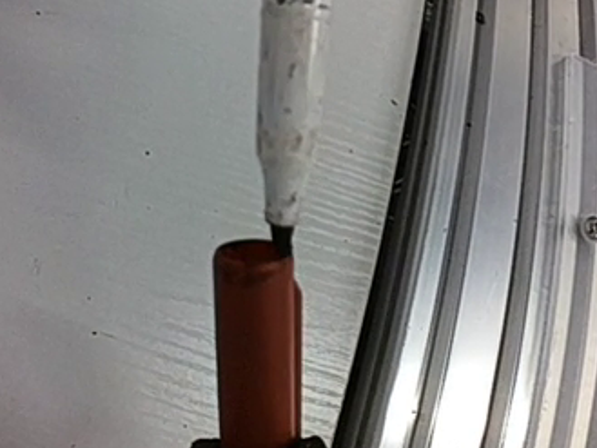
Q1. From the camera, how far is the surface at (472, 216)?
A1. 0.23 m

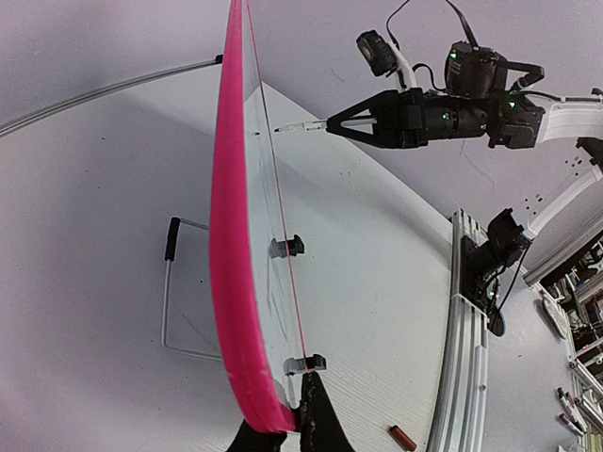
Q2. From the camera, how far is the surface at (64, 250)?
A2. 0.28 m

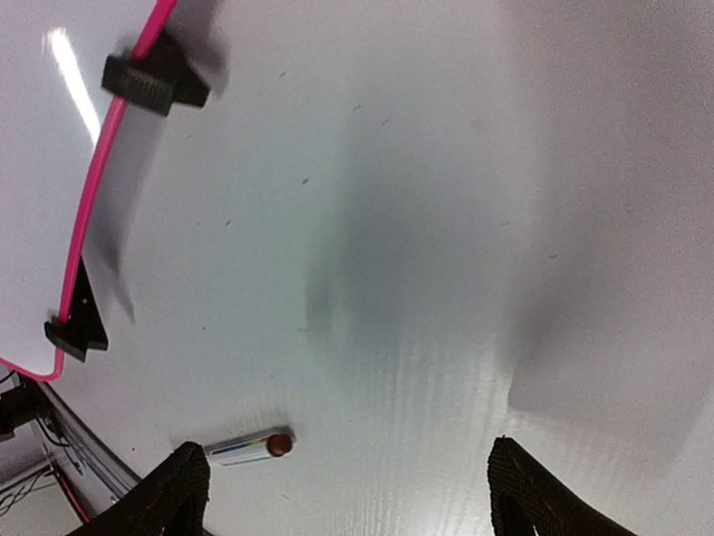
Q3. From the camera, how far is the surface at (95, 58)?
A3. 0.10 m

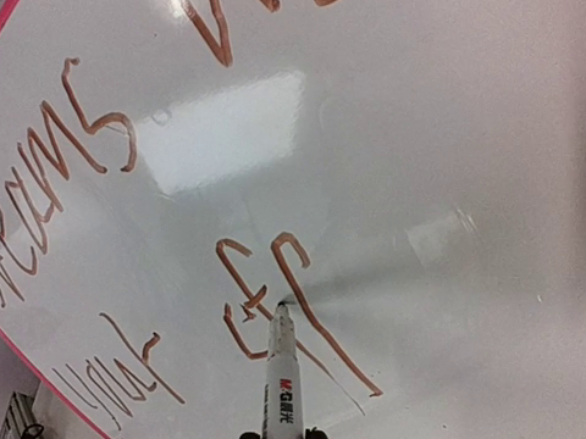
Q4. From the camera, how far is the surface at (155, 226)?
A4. 0.15 m

